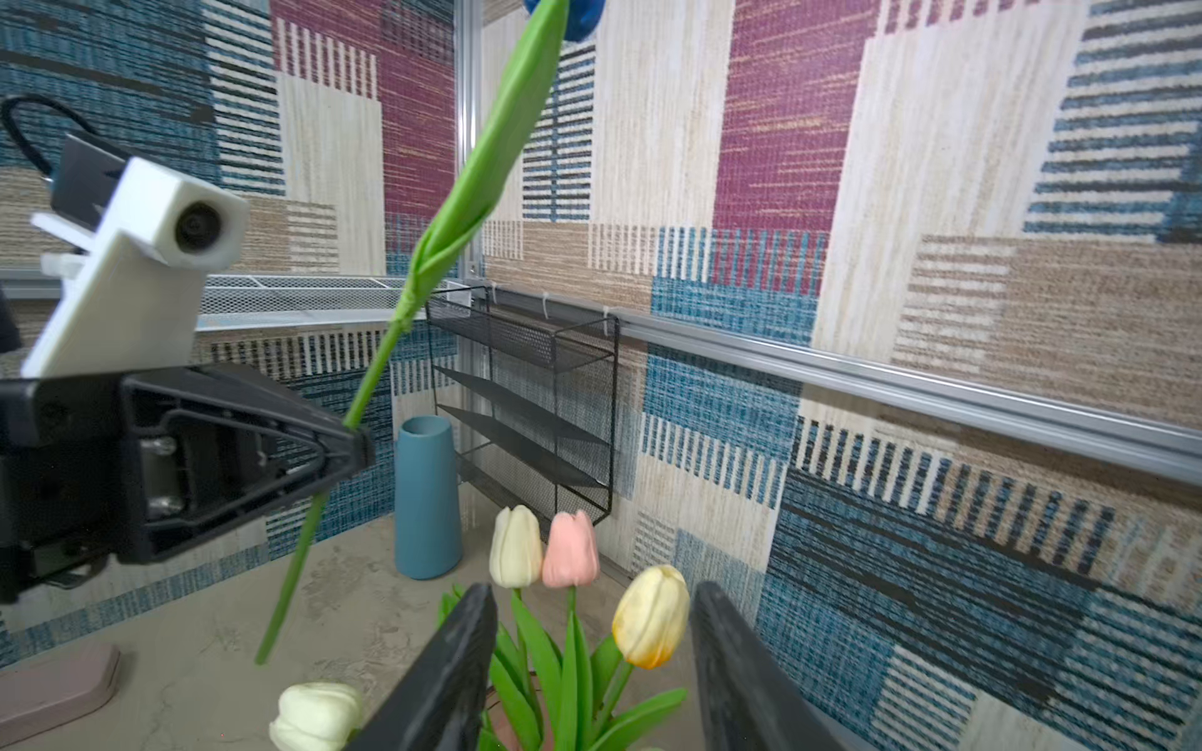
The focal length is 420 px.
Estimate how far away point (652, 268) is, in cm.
58.3
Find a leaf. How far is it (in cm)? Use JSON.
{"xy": [636, 721], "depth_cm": 23.0}
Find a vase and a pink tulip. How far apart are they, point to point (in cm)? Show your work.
Vase: pixel (427, 480), depth ~ 59.2 cm
Pink tulip: pixel (570, 561), depth ~ 25.0 cm
Difference in the image plane ~ 22.2 cm
Depth difference = 59.2 - 25.0 = 34.2 cm
Total distance = sqrt(difference in the image plane**2 + depth difference**2) = sqrt(22.2**2 + 34.2**2) = 40.8 cm
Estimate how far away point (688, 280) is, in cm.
55.2
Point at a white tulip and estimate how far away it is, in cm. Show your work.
Pixel: (515, 559)
Edge pixels: (491, 546), (541, 546)
Apparent size = 541 - 491 = 50 px
Real size ~ 3.0 cm
Distance from the camera = focal length * real size / apparent size = 420 * 3.0 / 50 = 25.2 cm
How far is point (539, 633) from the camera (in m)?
0.254
